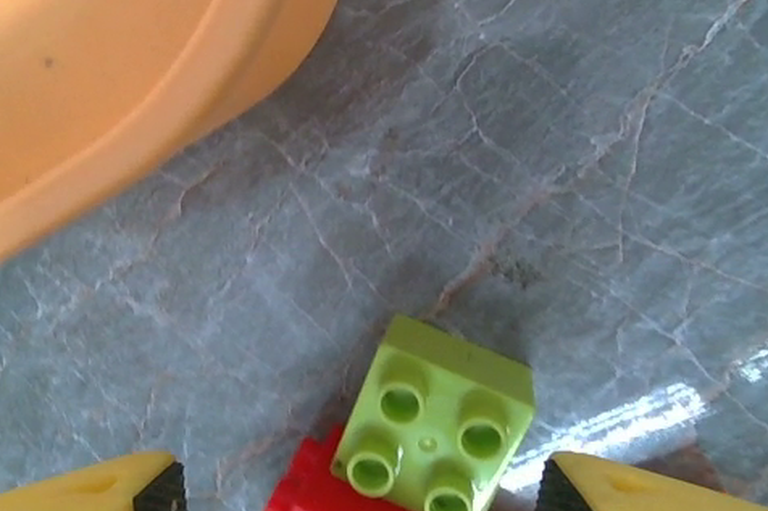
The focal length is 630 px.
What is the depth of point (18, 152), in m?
0.14
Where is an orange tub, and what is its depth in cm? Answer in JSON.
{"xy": [52, 23], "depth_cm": 13.5}
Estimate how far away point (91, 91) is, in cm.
13.6
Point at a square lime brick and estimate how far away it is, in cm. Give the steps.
Position in the image: (442, 413)
Edges: (402, 507), (472, 344)
Size in the image = √((472 − 402)² + (507 − 344)²) = 177 px
Real size ≈ 3.5 cm
Depth = focal length × real size / size in the image = 630 × 3.5 / 177 = 12.5 cm
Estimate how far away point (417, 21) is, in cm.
12.4
